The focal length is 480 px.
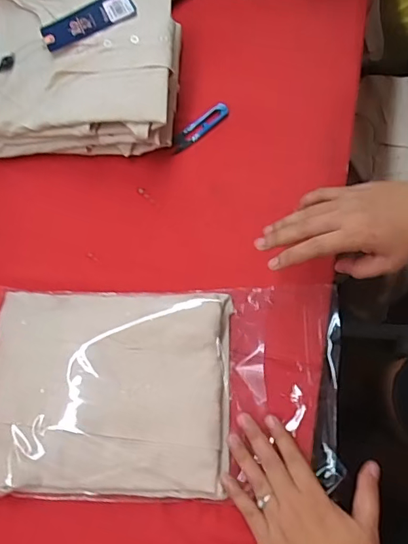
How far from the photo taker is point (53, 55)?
0.606m

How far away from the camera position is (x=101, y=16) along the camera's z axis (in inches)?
23.80

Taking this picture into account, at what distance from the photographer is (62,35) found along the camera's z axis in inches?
23.89

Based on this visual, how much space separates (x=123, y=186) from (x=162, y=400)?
0.920ft

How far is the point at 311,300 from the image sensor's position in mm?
544

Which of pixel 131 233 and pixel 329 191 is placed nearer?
pixel 329 191

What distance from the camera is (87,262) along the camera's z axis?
592mm

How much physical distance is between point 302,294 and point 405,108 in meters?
0.526

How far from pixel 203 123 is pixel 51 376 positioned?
14.91 inches

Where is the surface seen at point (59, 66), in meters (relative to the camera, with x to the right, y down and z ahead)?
(-0.181, -0.259, 0.602)

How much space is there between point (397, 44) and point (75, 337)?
90.8 cm

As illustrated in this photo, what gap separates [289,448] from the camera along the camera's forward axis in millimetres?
478

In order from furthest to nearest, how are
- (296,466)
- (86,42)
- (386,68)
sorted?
1. (386,68)
2. (86,42)
3. (296,466)

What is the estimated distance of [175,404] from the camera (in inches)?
19.46

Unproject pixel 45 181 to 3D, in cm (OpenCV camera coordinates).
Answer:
(-20.7, -11.9, 63.0)

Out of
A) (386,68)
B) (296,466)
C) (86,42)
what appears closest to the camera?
(296,466)

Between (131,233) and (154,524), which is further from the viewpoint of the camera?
(131,233)

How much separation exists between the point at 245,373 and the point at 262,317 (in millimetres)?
66

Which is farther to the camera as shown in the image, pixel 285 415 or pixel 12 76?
pixel 12 76

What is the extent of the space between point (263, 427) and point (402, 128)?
24.38 inches

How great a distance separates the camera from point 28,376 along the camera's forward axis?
496mm

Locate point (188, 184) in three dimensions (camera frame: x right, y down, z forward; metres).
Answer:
(-0.020, -0.115, 0.630)

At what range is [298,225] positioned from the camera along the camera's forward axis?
0.492 meters
